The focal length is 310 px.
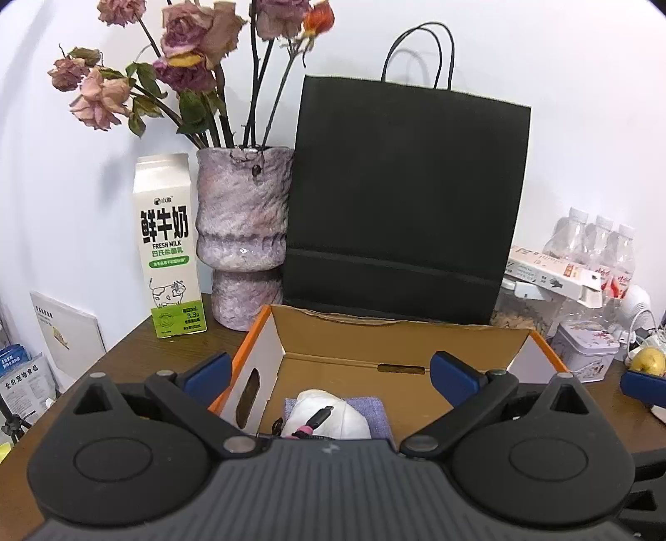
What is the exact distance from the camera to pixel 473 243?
1.028ft

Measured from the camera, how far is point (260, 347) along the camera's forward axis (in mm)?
298

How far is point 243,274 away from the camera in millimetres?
381

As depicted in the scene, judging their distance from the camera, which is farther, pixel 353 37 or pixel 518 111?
pixel 353 37

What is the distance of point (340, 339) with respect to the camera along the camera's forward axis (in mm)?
354

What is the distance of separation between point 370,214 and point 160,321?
0.974 feet

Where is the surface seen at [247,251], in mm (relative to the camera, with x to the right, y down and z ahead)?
(-98, -30, 354)

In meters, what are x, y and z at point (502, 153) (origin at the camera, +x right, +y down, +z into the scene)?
(0.178, -0.129, 0.269)

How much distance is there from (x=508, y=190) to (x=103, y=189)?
0.699m

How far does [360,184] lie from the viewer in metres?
0.319

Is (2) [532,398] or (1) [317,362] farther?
(1) [317,362]

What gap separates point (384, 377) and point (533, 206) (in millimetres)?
333

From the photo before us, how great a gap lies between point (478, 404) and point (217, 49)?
12.46 inches

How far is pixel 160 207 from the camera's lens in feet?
1.031

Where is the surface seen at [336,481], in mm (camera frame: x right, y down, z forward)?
(1, 38, 48)

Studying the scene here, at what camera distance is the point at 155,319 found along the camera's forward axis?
0.358 m

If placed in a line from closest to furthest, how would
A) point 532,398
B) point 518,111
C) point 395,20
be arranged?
1. point 532,398
2. point 518,111
3. point 395,20

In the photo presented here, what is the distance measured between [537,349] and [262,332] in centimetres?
31.9

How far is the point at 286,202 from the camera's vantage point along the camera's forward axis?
364 millimetres

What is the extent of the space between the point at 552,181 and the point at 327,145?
342 mm

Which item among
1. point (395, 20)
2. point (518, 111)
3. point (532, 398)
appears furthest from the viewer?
point (395, 20)

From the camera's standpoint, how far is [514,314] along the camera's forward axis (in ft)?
1.160
